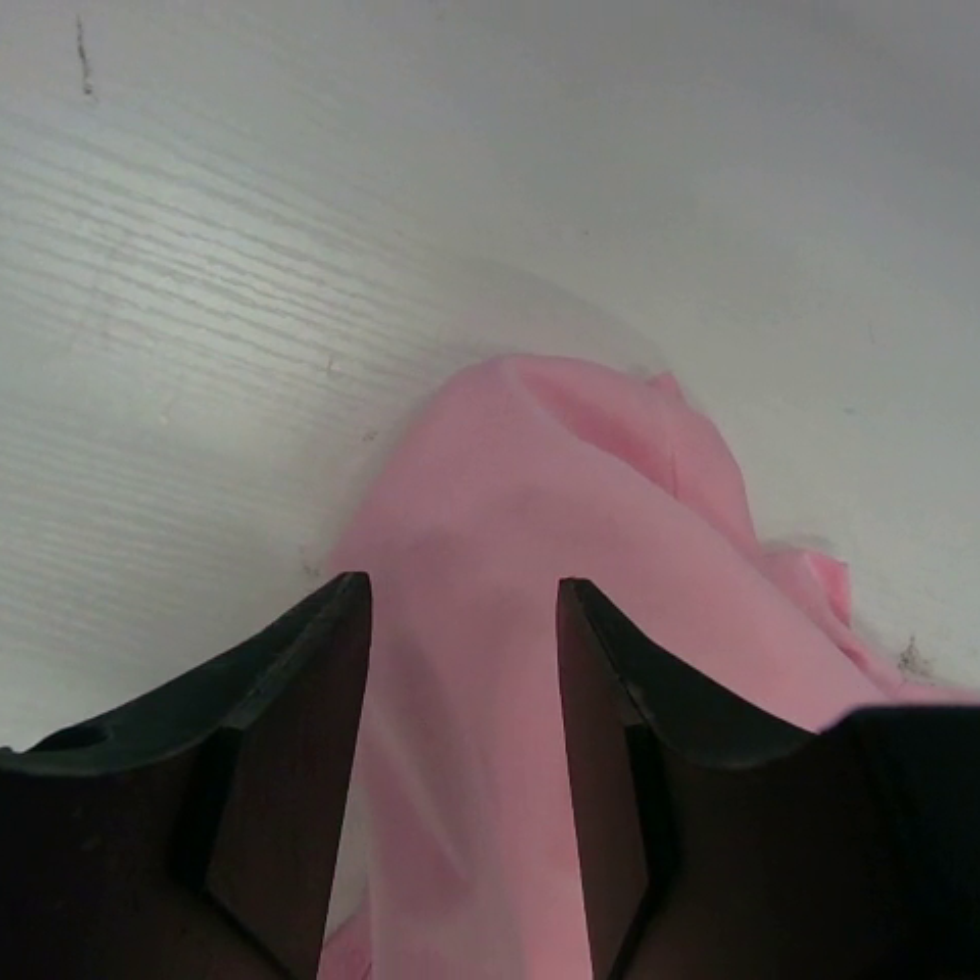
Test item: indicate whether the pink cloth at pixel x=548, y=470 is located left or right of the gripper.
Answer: right
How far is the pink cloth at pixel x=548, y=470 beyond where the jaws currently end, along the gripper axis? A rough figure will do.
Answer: 7 cm
